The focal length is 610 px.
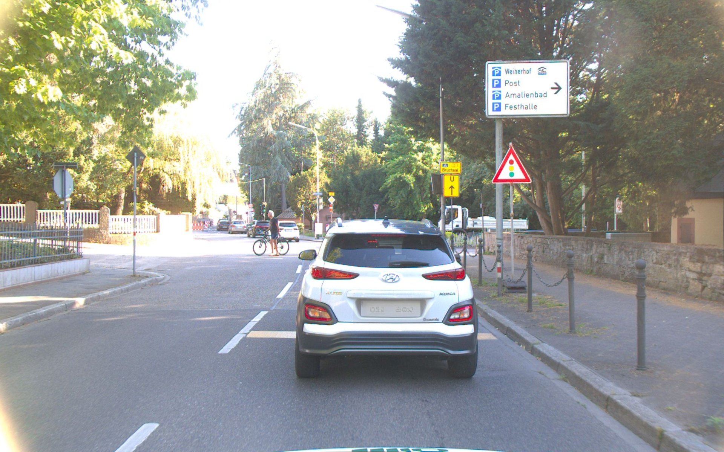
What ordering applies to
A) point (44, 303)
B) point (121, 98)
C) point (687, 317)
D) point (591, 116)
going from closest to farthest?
point (687, 317) < point (44, 303) < point (121, 98) < point (591, 116)

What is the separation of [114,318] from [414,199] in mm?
48253

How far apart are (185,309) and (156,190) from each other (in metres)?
29.6

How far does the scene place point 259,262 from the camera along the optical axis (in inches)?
859

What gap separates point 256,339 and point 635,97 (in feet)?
30.9

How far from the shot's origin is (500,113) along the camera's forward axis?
1374 cm

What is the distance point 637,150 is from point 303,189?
180ft

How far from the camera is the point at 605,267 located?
49.3 feet

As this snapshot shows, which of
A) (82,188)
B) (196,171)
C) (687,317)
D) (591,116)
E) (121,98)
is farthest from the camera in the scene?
(196,171)

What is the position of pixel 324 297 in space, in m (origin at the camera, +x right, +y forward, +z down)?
(-0.39, 5.48, 0.65)

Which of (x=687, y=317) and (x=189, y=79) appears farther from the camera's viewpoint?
(x=189, y=79)

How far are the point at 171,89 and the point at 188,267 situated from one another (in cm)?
558

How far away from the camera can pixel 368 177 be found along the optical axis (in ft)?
194

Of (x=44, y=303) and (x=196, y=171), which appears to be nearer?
(x=44, y=303)

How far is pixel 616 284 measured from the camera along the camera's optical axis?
12936 mm

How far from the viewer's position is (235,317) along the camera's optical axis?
967 centimetres

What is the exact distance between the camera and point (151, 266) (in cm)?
2075

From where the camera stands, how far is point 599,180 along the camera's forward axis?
2285 cm

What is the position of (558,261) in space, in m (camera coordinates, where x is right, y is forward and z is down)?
(5.81, 18.57, 1.15)

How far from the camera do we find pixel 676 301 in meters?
10.3

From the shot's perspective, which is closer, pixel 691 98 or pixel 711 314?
pixel 711 314

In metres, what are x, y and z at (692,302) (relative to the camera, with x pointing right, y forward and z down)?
(5.37, 10.07, 1.26)

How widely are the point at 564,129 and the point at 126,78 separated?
557 inches
